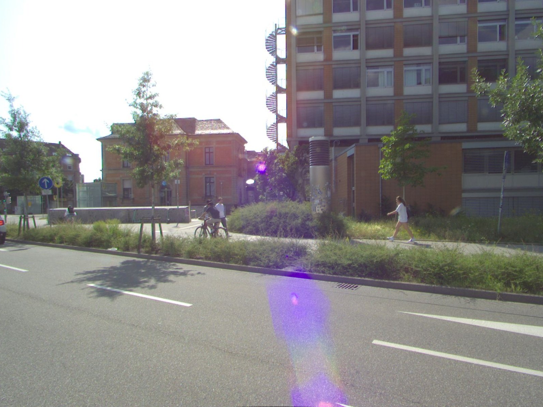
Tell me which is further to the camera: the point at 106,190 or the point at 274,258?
the point at 106,190

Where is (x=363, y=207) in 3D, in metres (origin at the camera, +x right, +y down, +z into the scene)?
(5.89, 0.21, 21.25)

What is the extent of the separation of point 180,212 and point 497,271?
24780 mm

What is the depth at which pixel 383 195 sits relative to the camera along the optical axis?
21058 millimetres

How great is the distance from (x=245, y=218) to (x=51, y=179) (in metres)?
9.58

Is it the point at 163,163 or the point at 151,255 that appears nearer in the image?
the point at 151,255

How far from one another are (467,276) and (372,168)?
15.5 meters

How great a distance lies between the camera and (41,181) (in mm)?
15968

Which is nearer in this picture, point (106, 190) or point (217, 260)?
point (217, 260)

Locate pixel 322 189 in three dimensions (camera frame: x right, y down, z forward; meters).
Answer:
(2.24, -0.61, 14.75)

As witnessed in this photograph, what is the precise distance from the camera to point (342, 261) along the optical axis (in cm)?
755

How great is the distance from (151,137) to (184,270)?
16.9 ft

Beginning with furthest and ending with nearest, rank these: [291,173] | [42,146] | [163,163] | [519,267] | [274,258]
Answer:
[291,173], [42,146], [163,163], [274,258], [519,267]

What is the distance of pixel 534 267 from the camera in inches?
252

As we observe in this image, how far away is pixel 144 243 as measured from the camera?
1296cm

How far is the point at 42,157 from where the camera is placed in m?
18.3

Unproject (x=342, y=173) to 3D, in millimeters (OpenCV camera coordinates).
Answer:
(5483, -2249, 25584)

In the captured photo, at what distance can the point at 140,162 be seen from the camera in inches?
467

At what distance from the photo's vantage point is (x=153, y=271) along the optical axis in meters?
8.47

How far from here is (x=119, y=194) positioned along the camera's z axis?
1916 inches

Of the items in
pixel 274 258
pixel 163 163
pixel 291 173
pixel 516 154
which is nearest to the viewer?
pixel 274 258

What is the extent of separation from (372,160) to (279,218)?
8.81 metres

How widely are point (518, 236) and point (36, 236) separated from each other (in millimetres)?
20676
